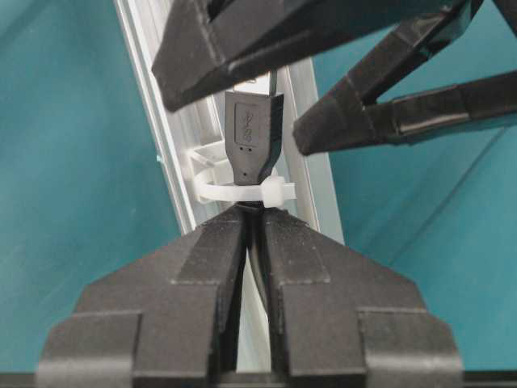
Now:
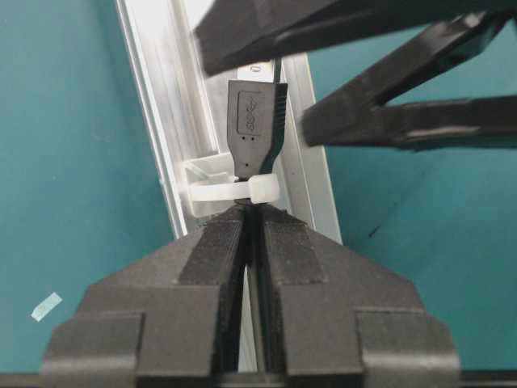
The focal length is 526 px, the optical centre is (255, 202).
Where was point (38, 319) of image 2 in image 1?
out of view
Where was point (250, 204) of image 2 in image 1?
moved
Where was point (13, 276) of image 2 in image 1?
out of view
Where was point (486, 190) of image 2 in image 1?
out of view
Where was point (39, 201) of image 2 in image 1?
out of view
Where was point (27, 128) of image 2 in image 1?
out of view
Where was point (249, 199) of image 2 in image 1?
moved
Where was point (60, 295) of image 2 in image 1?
out of view
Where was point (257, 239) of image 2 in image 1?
moved
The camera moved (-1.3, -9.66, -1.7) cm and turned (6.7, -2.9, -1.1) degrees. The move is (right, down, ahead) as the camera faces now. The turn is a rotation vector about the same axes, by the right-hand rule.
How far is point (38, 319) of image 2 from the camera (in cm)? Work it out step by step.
In image 1: out of view, so can't triangulate
Depth by eye ≈ 19.7 cm
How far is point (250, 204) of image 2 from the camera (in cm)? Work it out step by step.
In image 1: it moved, so can't triangulate
Depth by eye ≈ 14.5 cm
